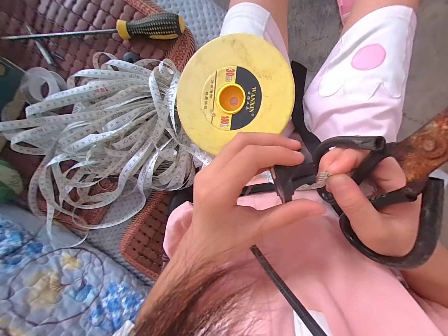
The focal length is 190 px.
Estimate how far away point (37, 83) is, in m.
0.311
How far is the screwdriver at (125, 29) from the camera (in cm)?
30.4
